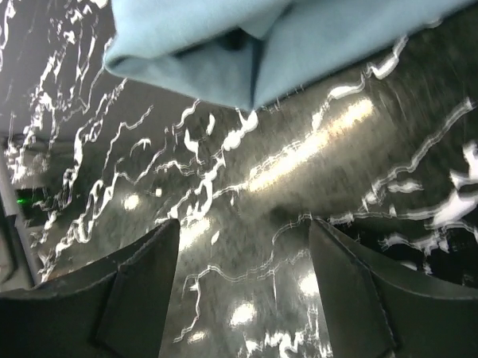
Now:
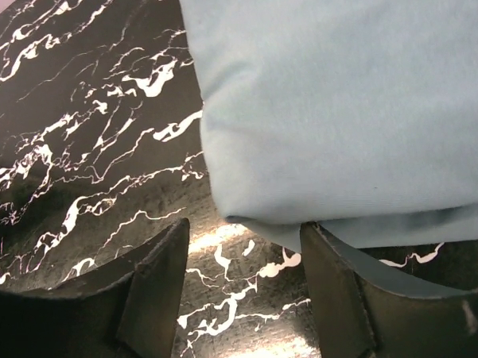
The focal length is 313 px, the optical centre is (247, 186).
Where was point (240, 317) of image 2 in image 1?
[217, 193]
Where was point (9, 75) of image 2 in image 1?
[5, 41]
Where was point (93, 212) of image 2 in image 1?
[90, 139]
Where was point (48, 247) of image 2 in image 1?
[70, 181]
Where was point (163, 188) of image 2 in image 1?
[132, 94]
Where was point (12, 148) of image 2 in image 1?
[26, 107]
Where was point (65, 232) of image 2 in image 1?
[78, 165]
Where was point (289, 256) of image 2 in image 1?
[245, 119]
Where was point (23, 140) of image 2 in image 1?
[30, 96]
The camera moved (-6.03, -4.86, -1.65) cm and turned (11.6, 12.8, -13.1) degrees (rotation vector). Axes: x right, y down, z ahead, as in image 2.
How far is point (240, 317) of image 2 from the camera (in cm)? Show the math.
In image 1: (217, 193)
Lens distortion: small
With the camera's turn undone = (217, 193) rotated by (-11.6, -12.8, 13.1) degrees = (134, 243)
Shift in x = 134 - 240 = -106 px
Pixels from centre = 134 - 247 = -113 px
Depth = (focal length × move right - pixels from centre × move ahead) / shift = (313 × (-6.03) - (-113) × (-1.65)) / (-106) = (-1887.39 - 186.45) / (-106) = -2073.84 / (-106) = 19.6 cm
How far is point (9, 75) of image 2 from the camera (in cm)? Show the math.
In image 1: (5, 41)
Lens distortion: small
With the camera's turn undone = (5, 41) rotated by (-11.6, -12.8, 13.1) degrees = (-57, 28)
Shift in x = -57 - 9 = -66 px
Pixels from centre = -57 - 247 = -304 px
Depth = (focal length × move right - pixels from centre × move ahead) / shift = (313 × (-6.03) - (-304) × (-1.65)) / (-66) = (-1887.39 - 501.6) / (-66) = -2388.99 / (-66) = 36.2 cm
